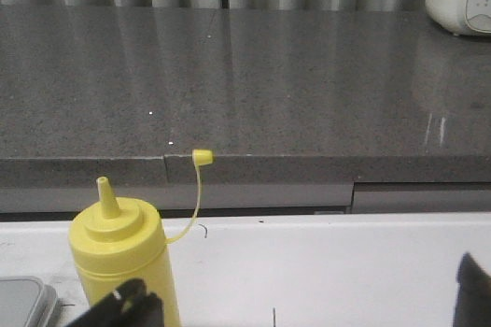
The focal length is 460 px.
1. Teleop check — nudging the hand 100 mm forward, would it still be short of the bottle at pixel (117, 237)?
Yes
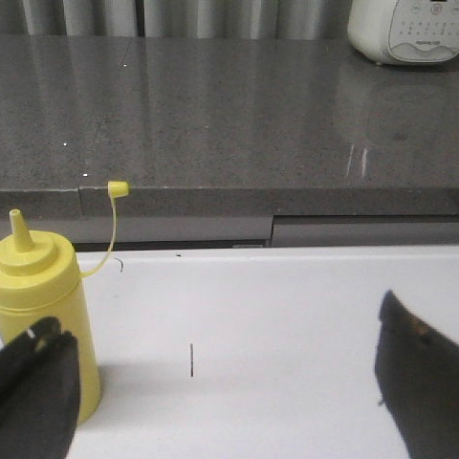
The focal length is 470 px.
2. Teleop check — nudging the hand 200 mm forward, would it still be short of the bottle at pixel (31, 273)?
No
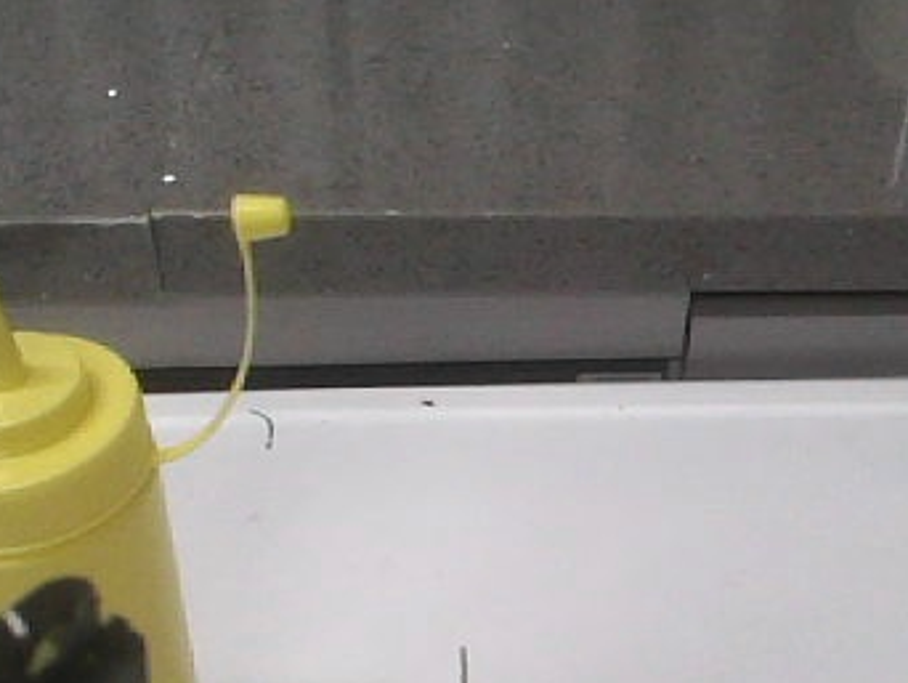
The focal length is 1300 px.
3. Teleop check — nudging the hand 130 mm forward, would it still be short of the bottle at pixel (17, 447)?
Yes
